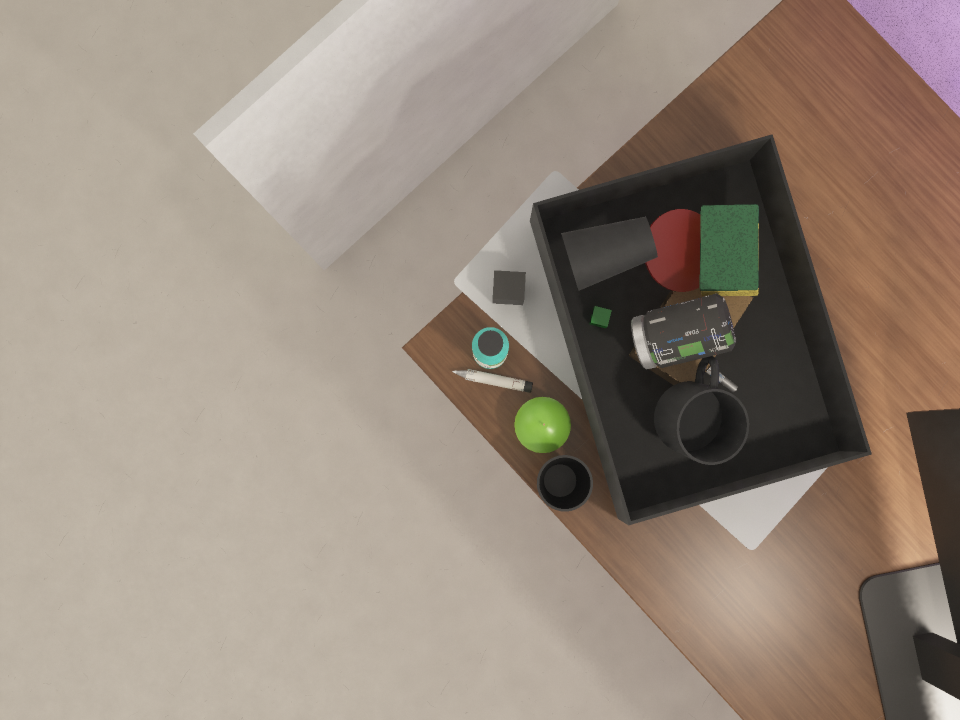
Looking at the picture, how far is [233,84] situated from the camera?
93.74 inches

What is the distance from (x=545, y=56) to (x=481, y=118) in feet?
0.54

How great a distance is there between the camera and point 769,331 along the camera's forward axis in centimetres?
158.0

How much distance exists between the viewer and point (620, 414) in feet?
5.16

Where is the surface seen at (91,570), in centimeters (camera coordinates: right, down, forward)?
(-73.4, 39.8, 232.2)

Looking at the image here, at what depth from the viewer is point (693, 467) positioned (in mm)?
1569

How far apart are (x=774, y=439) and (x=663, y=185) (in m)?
0.36

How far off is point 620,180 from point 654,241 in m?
0.09

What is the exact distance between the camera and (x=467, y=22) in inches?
67.94

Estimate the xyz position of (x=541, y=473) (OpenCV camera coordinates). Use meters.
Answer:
(0.074, 0.137, 1.480)

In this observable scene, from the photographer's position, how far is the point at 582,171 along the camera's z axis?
2.37 meters

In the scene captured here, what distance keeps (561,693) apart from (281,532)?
0.61 metres

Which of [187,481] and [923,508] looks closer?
[923,508]

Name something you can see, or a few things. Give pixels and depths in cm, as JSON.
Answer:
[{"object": "cup", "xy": [564, 483], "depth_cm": 156.9}]

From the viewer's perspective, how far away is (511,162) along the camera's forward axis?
2368mm

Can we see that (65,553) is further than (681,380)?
Yes

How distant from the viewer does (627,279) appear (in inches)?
62.41
